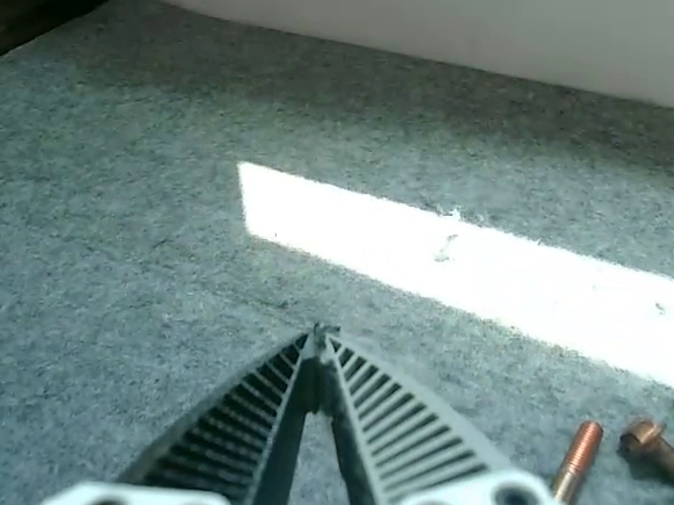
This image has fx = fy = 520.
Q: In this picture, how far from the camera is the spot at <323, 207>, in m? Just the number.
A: 0.333
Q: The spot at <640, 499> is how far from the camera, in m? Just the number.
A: 0.210
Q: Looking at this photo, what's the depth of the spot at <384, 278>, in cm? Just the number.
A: 29.2
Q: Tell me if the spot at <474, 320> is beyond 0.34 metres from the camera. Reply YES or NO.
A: NO
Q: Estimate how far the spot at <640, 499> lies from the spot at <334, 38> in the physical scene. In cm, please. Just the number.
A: 42.9
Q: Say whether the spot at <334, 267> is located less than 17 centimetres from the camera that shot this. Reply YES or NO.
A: NO
